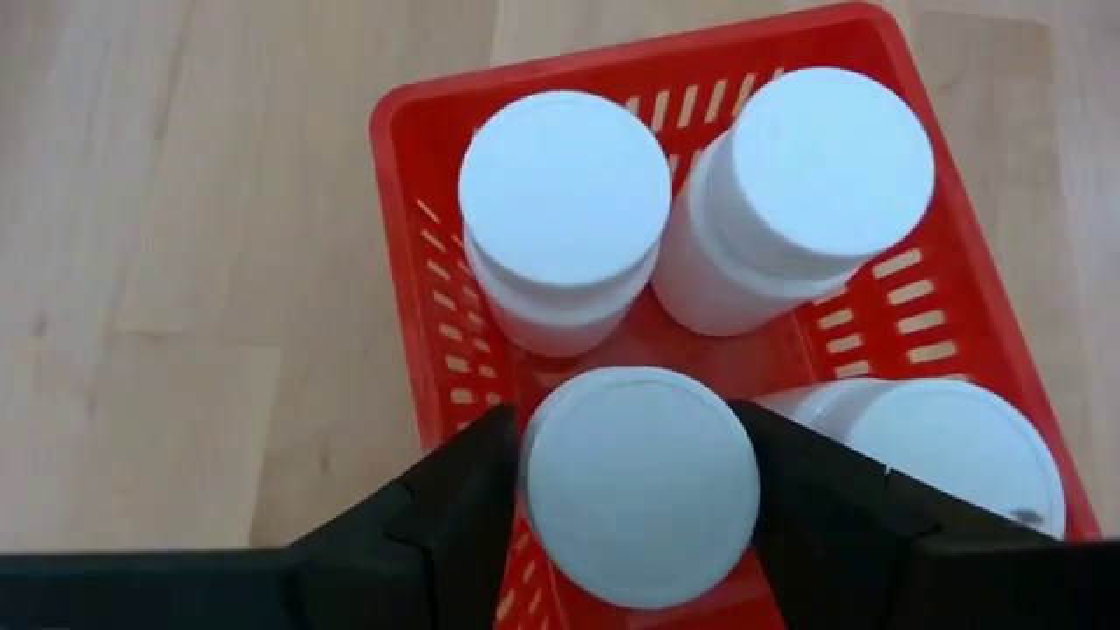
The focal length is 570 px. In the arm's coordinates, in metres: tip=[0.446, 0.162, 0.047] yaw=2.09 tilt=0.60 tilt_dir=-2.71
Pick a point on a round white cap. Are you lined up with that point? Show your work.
Round white cap: at (639, 469)
Where the gripper would land if lowered straight down: (617, 420)
Gap right in the picture ≈ 0.000 m
Gap up in the picture ≈ -0.009 m
Picture right, in the arm's axes = (cos(yaw), sin(yaw)) = (cos(2.09), sin(2.09)) = (-0.496, 0.868)
Picture up, in the arm's axes = (-sin(yaw), cos(yaw)) = (-0.868, -0.496)
Move = gap right × picture right + gap up × picture up = 0.000 × (-0.496, 0.868) + (-0.009) × (-0.868, -0.496) = (0.008, 0.004) m
Goal = tip + move = (0.446, 0.162) + (0.008, 0.004) = (0.454, 0.166) m
Length of the move = √(0.008² + 0.004²) = 0.009 m
Lined up (within 0.02 m)? 0.009 < 0.02, so yes
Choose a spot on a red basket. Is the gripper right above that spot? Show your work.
Red basket: at (919, 321)
Where the gripper would land if lowered straight down: (617, 420)
Gap right in the picture ≈ 0.069 m
Gap up in the picture ≈ 0.023 m
Picture right, in the arm's axes = (cos(yaw), sin(yaw)) = (cos(2.09), sin(2.09)) = (-0.496, 0.868)
Picture up, in the arm's axes = (-sin(yaw), cos(yaw)) = (-0.868, -0.496)
Move = gap right × picture right + gap up × picture up = 0.069 × (-0.496, 0.868) + 0.023 × (-0.868, -0.496) = (-0.054, 0.048) m
Goal = tip + move = (0.446, 0.162) + (-0.054, 0.048) = (0.392, 0.210) m
Length of the move = √((-0.054)² + 0.048²) = 0.072 m
Lined up (within 0.02 m)? 0.072 ≥ 0.02, so no
